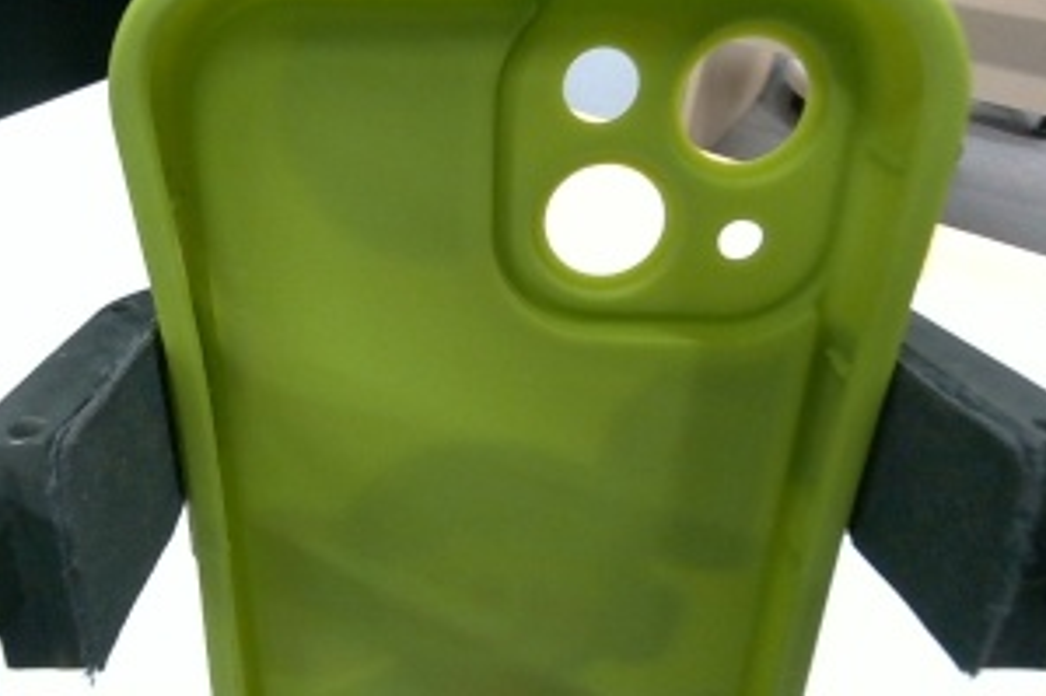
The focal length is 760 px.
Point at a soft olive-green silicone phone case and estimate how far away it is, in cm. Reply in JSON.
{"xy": [526, 452], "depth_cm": 8.5}
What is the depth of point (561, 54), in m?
0.069
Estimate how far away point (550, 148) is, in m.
0.073
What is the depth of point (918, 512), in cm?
7.4
